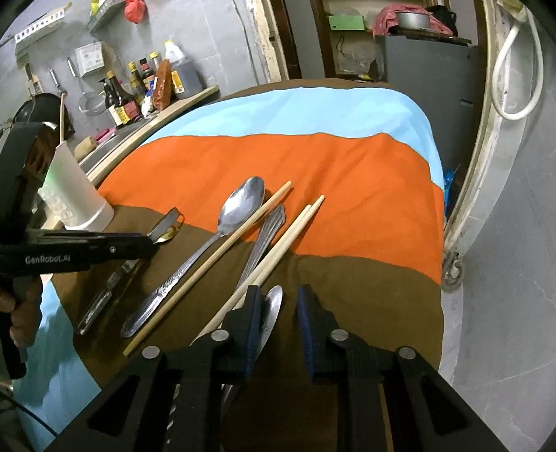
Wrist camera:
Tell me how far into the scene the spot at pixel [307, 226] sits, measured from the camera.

Approximately 17.0 centimetres.

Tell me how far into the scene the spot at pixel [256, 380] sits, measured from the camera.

Approximately 9.6 centimetres.

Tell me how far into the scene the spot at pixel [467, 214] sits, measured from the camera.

Approximately 65.6 centimetres.

